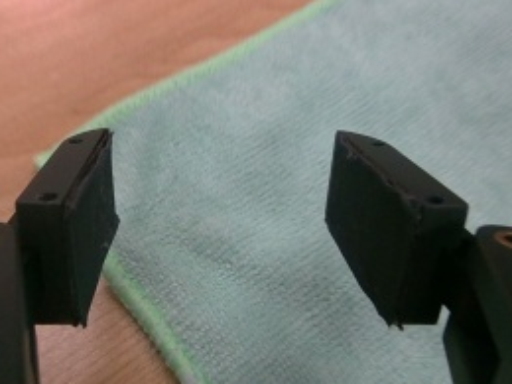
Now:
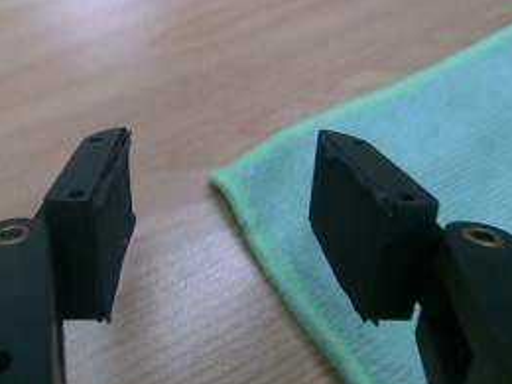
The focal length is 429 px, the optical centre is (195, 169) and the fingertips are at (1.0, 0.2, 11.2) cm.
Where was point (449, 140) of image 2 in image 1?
[271, 103]
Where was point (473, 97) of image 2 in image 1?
[297, 58]
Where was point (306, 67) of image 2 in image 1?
[144, 38]
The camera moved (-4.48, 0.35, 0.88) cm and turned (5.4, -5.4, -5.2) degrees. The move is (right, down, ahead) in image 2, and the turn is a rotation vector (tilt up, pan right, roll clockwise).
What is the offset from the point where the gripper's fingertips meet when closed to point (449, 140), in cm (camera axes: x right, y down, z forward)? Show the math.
Match in image 1: (271, 103)
Lens distortion: small
With the camera's turn undone = (271, 103) rotated by (-5.4, 5.4, 5.2) degrees = (317, 152)
Parallax in x = 317 - 449 = -132 px
Pixels from centre = 317 - 195 = 122 px
Depth = (focal length * move right - pixels from centre * move ahead) / parallax = (429 * (-4.48) - 122 * 0.88) / (-132) = (-1921.92 - 107.36) / (-132) = -2029.28 / (-132) = 15.4 cm
Right of the camera = (x - centre x) * depth / focal length = (449 - 195) * 15.4 / 429 = 9.1 cm
Down from the camera = (y - centre y) * depth / focal length = (140 - 169) * 15.4 / 429 = -1.0 cm
Offset = (right, down, depth) - fingertips = (9.1, -1.0, 15.4) - (1.0, 0.2, 11.2) = (8.1, -1.2, 4.2) cm
If I closed now, would that point be between the fingertips? no
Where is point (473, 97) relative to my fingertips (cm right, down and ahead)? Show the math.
Match in image 1: (297, 58)
Lens distortion: small
With the camera's turn undone = (297, 58) rotated by (-5.4, 5.4, 5.2) degrees = (346, 109)
Parallax in x = 346 - 473 = -127 px
Pixels from centre = 346 - 195 = 151 px
Depth = (focal length * move right - pixels from centre * move ahead) / parallax = (429 * (-4.48) - 151 * 0.88) / (-127) = (-1921.92 - 132.88) / (-127) = -2054.8 / (-127) = 16.2 cm
Right of the camera ≈ 10.7 cm
Down from the camera ≈ -2.7 cm
Offset = (right, down, depth) - fingertips = (10.7, -2.7, 16.2) - (1.0, 0.2, 11.2) = (9.7, -2.9, 5.0) cm
If I closed now, would that point be between the fingertips? no
